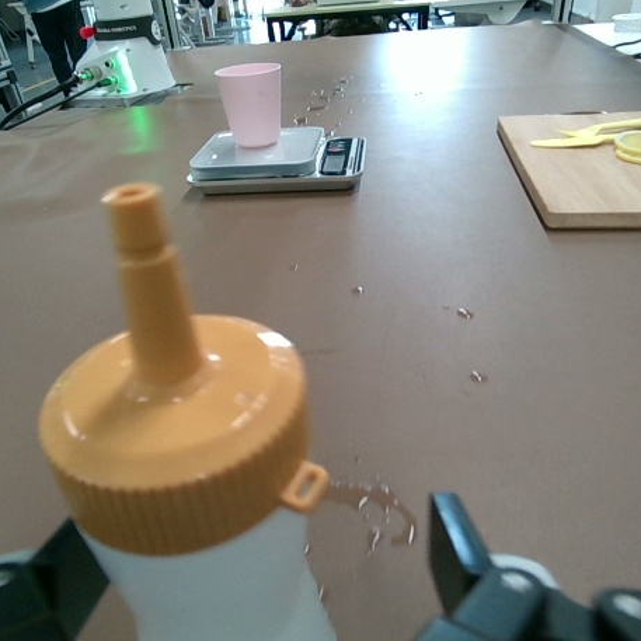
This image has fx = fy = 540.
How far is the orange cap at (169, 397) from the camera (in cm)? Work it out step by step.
Actual span: about 5.2 cm
Endpoints: (119, 261), (222, 541)
Span in pixels = sqrt((222 - 119)^2 + (541 - 261)^2) = 298 px
Depth = focal length * actual span / span in pixels = 540 * 5.2 / 298 = 9.4 cm
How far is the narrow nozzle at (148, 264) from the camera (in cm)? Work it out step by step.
Actual span: about 3.6 cm
Endpoints: (132, 185), (172, 383)
Span in pixels = sqrt((172 - 132)^2 + (383 - 185)^2) = 202 px
Depth = focal length * actual span / span in pixels = 540 * 3.6 / 202 = 9.6 cm
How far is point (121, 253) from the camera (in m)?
0.092
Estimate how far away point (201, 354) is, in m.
0.105
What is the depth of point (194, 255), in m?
0.504
